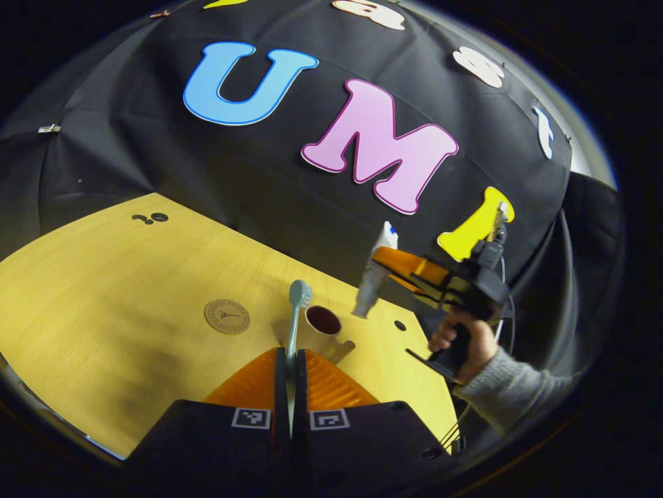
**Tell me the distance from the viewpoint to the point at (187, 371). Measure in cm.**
22.5 cm

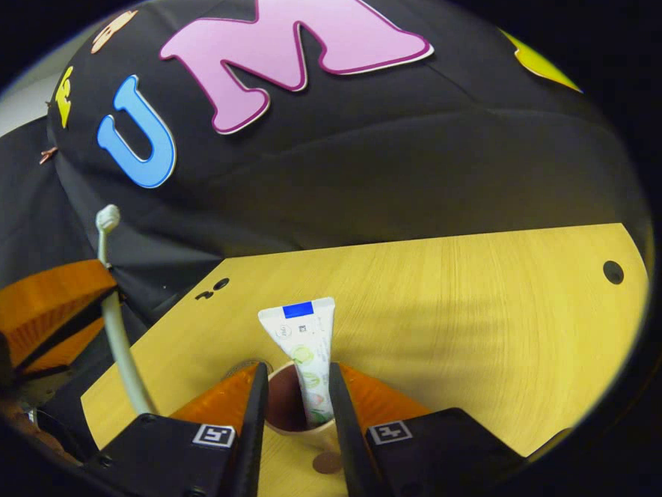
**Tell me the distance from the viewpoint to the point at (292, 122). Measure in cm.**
30.4 cm

